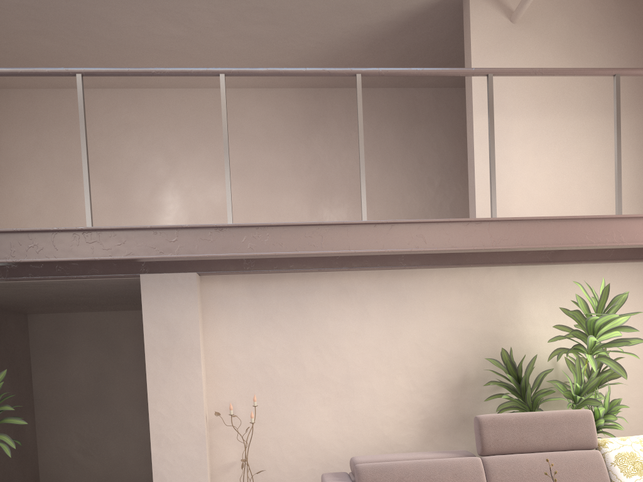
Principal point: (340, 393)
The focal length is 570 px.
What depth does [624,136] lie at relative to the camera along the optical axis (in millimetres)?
4652

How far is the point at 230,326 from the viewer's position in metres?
4.36

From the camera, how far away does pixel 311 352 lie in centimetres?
442

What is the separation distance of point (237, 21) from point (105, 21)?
3.58ft

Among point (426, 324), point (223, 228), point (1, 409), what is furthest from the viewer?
point (426, 324)

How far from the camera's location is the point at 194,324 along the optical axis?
13.6ft

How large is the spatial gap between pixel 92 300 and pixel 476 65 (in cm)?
398

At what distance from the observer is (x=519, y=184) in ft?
15.1

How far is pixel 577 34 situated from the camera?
15.0ft

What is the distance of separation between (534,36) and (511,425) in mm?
3215

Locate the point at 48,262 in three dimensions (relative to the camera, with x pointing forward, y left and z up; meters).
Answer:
(3.53, 1.82, 0.81)

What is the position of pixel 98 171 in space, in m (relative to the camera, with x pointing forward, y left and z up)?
(5.94, 2.52, 2.32)

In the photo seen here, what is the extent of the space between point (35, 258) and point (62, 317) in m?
3.28

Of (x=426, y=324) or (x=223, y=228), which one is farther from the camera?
(x=426, y=324)

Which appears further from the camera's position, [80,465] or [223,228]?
[80,465]

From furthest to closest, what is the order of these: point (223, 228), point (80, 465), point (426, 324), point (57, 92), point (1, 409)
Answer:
point (80, 465) > point (57, 92) > point (426, 324) > point (1, 409) > point (223, 228)

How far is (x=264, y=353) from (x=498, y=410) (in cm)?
188

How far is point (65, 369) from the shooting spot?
658 cm

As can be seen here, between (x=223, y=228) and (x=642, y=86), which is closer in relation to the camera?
(x=223, y=228)

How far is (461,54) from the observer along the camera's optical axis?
18.2ft

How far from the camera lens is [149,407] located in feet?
13.6

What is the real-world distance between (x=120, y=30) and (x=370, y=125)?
8.38 ft

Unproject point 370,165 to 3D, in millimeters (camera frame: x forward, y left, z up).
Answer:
(6184, -319, 2474)
